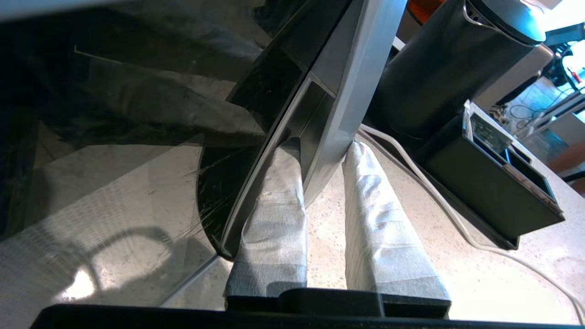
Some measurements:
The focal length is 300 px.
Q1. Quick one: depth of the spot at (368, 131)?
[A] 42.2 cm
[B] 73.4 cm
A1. A

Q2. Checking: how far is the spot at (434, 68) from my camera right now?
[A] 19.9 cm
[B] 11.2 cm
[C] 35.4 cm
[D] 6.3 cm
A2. C

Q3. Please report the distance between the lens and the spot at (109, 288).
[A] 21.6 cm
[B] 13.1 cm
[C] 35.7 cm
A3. A

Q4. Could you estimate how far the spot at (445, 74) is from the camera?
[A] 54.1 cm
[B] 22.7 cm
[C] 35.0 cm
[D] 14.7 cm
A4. C

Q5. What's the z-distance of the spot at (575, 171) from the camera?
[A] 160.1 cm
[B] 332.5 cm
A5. A

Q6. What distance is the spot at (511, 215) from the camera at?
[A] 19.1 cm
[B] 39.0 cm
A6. B

